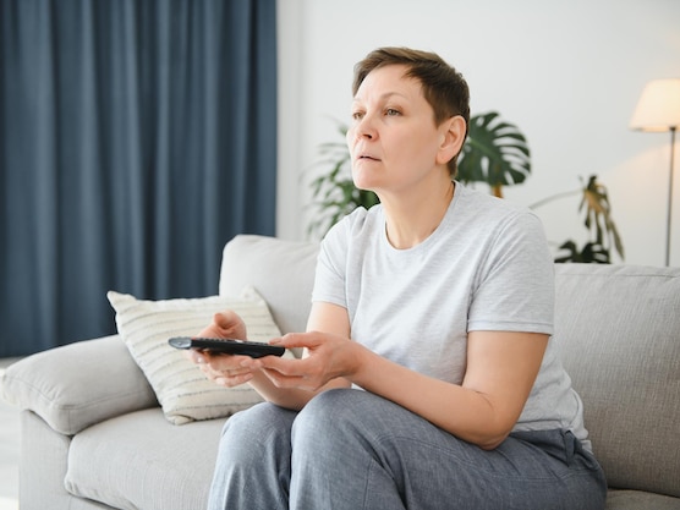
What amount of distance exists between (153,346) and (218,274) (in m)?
2.81

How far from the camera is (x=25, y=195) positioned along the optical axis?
13.9 ft

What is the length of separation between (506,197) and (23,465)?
107 inches

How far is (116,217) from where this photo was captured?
4550mm

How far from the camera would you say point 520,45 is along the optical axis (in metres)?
4.09

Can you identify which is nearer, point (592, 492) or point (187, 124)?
point (592, 492)

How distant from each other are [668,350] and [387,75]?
724mm

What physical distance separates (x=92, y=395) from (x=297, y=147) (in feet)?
10.3

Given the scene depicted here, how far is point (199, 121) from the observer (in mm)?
4788

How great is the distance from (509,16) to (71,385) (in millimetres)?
2928

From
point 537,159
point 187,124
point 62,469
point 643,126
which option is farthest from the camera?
point 187,124

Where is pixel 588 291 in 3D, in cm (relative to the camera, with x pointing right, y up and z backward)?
(50, -7, -178)

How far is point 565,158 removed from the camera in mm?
4002

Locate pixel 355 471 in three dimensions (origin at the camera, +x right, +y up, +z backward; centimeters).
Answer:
(2, -29, -119)

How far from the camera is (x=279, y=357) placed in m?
1.24

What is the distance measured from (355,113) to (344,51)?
128 inches

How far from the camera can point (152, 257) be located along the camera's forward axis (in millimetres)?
4732

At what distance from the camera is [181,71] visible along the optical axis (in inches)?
185

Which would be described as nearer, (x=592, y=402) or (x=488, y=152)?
(x=592, y=402)

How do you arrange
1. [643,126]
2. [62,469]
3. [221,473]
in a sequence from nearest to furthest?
1. [221,473]
2. [62,469]
3. [643,126]

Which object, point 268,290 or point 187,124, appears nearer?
point 268,290

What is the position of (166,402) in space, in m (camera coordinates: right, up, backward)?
(-0.39, -0.33, -1.98)

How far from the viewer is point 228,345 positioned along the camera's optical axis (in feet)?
3.97
